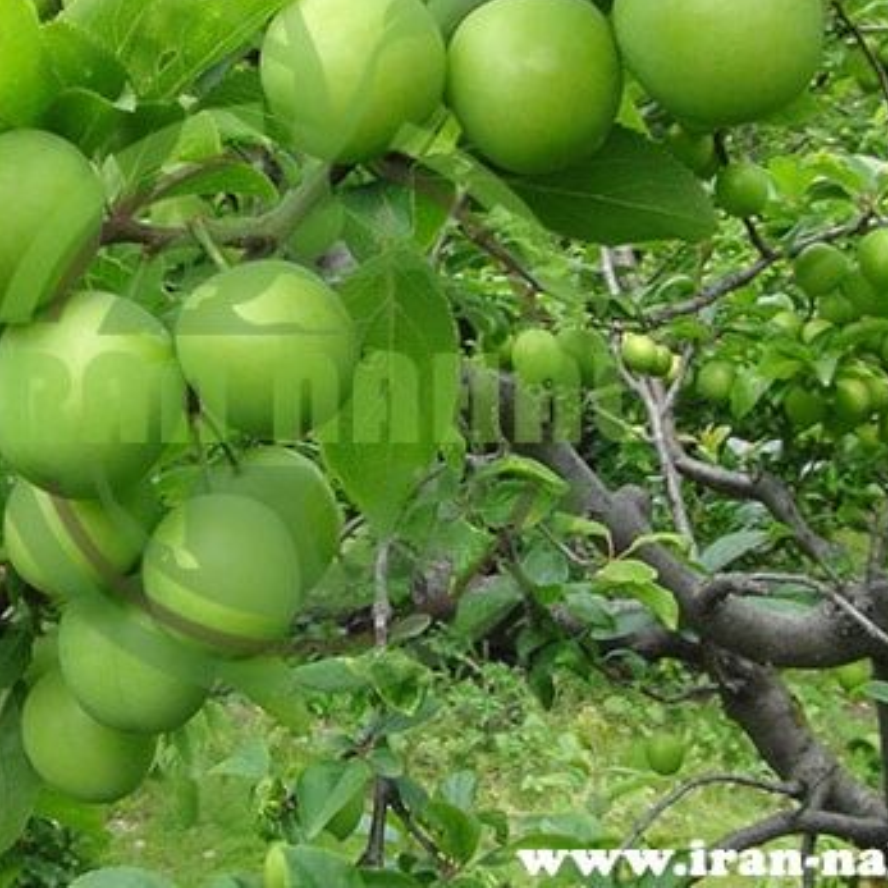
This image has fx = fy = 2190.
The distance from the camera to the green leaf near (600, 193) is 42.2 cm.
